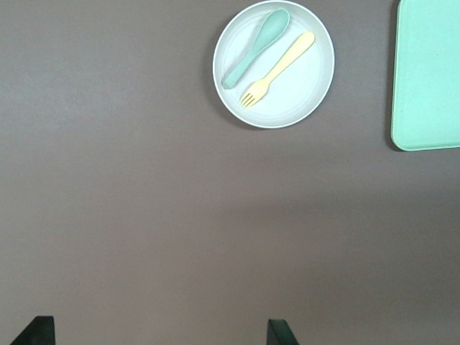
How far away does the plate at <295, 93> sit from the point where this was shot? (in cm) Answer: 61.4 centimetres
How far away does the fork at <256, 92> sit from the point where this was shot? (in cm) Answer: 60.6 centimetres
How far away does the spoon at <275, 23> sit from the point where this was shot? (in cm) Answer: 57.7 centimetres
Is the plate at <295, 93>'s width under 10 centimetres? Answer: nope
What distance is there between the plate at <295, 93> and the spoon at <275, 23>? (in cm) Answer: 11.7 centimetres
